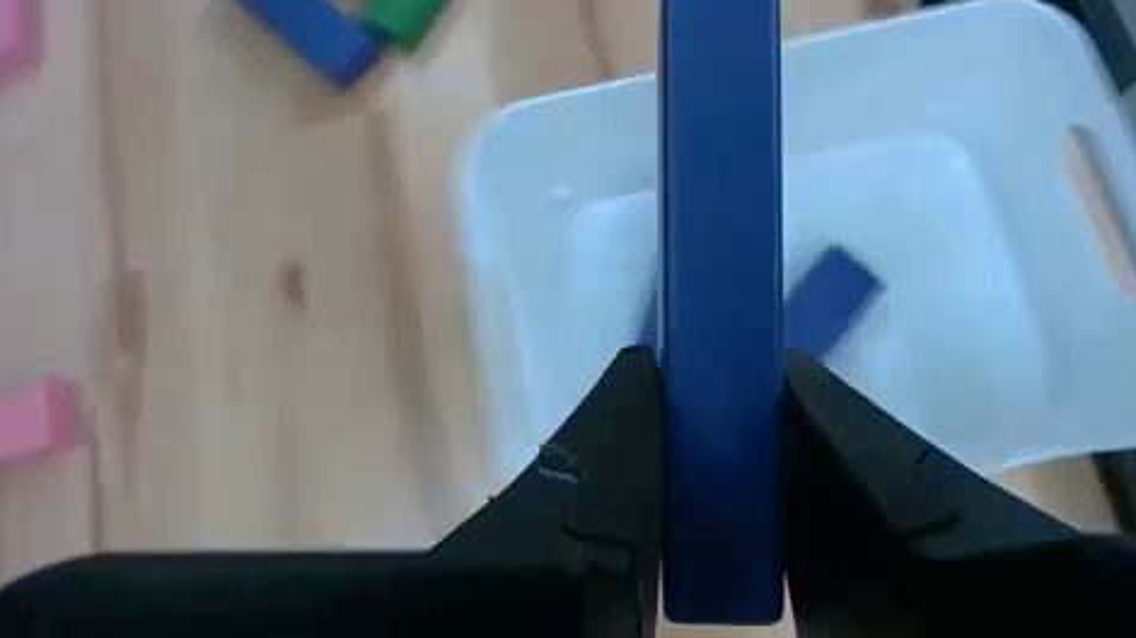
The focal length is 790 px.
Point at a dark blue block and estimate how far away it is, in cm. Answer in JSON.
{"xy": [721, 286], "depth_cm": 9.1}
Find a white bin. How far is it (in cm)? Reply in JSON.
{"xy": [946, 93], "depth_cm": 28.0}
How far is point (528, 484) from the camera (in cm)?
6.8
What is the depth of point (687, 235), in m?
0.09
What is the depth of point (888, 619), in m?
0.06
